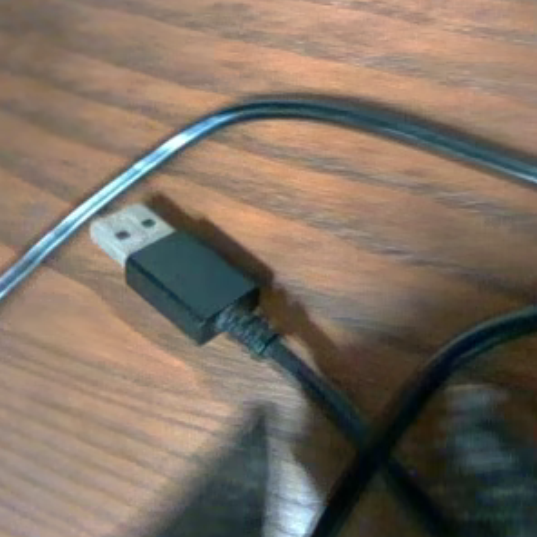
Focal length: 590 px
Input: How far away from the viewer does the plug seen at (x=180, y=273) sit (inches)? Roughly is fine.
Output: 4
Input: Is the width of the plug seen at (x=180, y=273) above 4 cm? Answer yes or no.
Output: no
